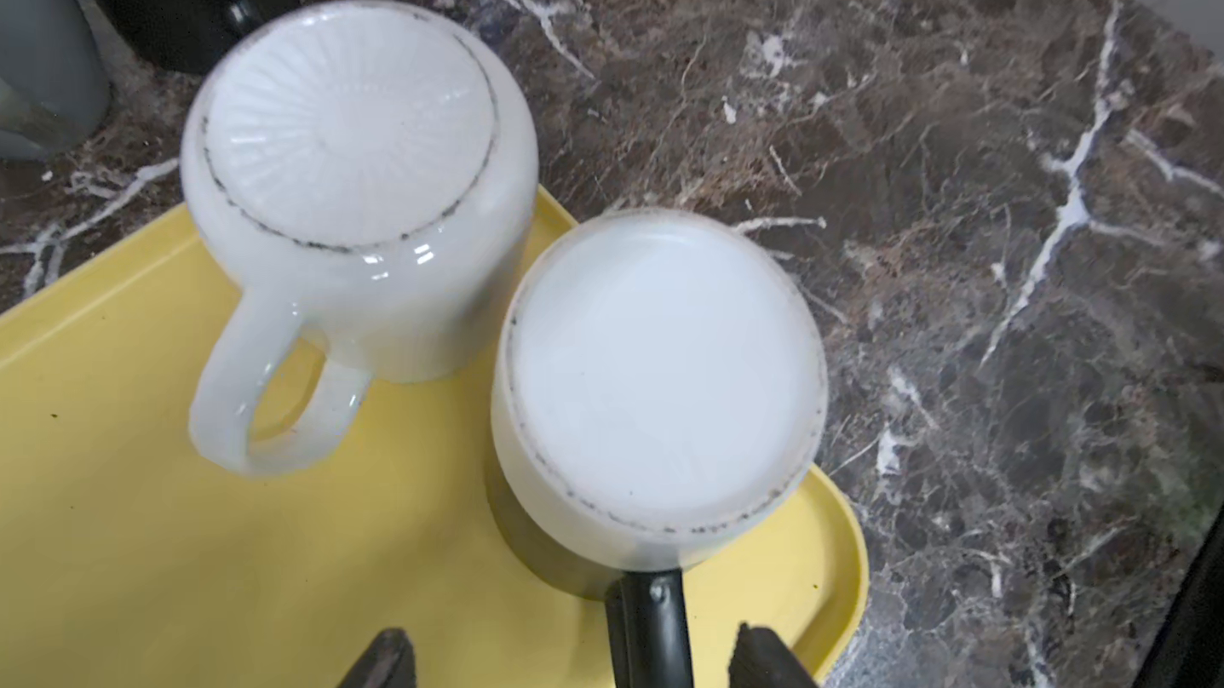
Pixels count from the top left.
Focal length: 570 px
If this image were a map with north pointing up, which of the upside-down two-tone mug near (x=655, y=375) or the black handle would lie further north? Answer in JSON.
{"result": "the upside-down two-tone mug"}
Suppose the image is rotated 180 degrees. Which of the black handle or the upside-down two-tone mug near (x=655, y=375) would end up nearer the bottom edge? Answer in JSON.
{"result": "the upside-down two-tone mug"}
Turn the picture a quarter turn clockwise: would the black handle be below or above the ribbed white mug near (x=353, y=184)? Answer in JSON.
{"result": "below"}
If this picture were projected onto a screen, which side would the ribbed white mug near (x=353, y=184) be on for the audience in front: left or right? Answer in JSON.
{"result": "left"}
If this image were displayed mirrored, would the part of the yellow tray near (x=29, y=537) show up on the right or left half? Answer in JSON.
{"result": "right"}
